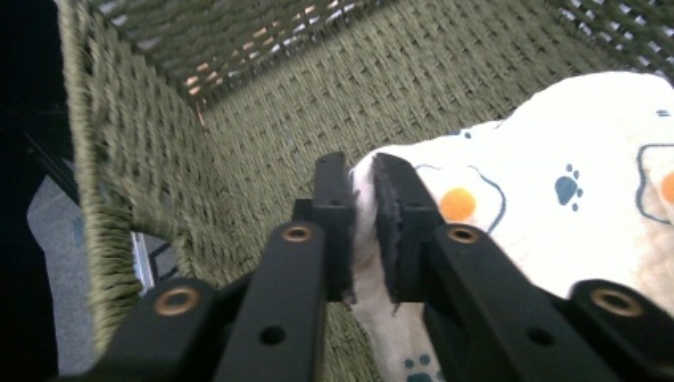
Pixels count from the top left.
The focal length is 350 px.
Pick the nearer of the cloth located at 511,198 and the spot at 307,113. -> the cloth located at 511,198
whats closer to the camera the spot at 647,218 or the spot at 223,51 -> the spot at 647,218
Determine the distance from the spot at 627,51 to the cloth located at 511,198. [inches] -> about 6.0 inches
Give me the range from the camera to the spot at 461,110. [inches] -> about 8.3 inches
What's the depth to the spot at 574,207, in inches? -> about 4.0 inches
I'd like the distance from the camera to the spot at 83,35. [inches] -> about 6.4 inches
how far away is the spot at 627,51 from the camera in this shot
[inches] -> about 7.3 inches
